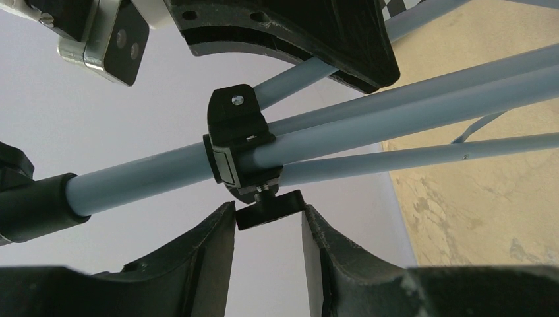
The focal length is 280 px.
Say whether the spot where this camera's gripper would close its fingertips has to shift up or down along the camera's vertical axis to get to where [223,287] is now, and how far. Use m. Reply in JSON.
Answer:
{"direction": "down", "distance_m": 0.026}

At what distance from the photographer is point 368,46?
0.149 metres

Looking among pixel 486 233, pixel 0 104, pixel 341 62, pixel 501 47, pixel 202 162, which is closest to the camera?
pixel 202 162

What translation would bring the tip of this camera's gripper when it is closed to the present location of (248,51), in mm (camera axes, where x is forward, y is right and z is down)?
(32, -15, -94)

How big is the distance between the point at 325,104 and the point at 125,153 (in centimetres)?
42.2

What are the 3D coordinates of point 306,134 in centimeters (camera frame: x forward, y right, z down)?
(12.2, 0.9, -1.1)

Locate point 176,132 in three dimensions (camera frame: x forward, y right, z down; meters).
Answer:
(0.567, -0.215, -0.057)

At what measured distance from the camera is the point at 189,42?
16.7 centimetres

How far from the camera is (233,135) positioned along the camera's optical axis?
0.406ft

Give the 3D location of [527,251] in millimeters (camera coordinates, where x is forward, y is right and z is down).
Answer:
(348, 303, 113)

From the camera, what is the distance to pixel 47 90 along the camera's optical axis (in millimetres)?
518

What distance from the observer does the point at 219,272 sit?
104 millimetres

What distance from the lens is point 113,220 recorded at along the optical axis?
1.775 feet

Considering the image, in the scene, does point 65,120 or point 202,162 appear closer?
point 202,162

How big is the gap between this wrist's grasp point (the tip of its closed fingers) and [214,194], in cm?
45.4

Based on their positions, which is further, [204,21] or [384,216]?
[384,216]

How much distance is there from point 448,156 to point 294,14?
13.2 centimetres

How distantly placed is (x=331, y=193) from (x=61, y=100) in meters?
0.560

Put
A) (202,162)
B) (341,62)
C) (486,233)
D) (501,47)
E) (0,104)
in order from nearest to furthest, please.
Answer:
(202,162) < (341,62) < (501,47) < (486,233) < (0,104)

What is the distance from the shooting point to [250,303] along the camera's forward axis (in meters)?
0.577

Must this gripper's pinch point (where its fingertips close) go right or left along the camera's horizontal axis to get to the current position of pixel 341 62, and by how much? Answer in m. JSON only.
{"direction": "right", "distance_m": 0.038}

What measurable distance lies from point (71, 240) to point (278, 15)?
0.585 m

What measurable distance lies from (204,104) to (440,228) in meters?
0.506

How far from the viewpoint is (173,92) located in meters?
0.569

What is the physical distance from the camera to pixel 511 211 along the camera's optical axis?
0.352 m

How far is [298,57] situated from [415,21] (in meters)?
0.072

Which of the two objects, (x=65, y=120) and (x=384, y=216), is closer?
(x=65, y=120)
